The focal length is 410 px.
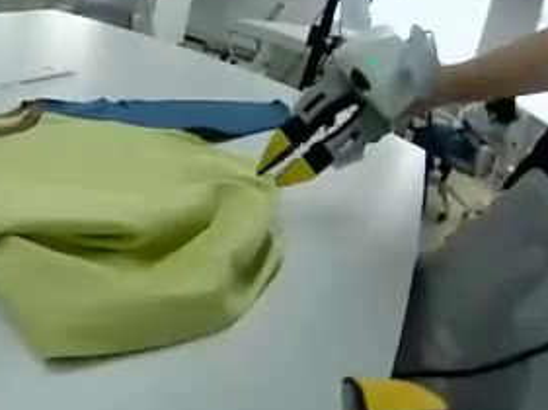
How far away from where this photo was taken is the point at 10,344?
0.187 m

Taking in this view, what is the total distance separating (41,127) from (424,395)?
1.439 ft

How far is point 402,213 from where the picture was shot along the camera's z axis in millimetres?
533

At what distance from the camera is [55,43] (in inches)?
28.53

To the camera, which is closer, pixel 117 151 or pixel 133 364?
pixel 133 364

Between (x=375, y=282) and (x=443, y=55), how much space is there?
483.3cm

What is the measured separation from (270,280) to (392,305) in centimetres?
12.1

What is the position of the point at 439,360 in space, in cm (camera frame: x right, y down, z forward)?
(13.9, 11.9, 29.4)

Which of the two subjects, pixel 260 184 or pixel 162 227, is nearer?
pixel 162 227

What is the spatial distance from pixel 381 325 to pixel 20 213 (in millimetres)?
292

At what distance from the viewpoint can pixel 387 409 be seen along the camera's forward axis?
0.094m

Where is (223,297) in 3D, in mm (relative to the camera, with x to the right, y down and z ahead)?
(-32, 60, 264)

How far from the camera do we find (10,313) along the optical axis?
0.203 metres

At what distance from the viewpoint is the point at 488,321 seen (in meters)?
0.278

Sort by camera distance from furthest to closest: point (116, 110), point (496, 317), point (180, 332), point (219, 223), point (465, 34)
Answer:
point (465, 34) → point (116, 110) → point (219, 223) → point (496, 317) → point (180, 332)

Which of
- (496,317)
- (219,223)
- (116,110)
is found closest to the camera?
(496,317)

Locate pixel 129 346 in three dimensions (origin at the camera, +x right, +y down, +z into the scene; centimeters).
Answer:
(-8.1, 8.3, 21.9)

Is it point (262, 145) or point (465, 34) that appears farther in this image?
point (465, 34)

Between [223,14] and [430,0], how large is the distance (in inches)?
106.39

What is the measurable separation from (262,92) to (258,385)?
670 mm

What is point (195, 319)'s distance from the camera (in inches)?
9.75

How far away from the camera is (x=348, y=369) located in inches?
10.73

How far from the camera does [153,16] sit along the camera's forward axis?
153.84 inches
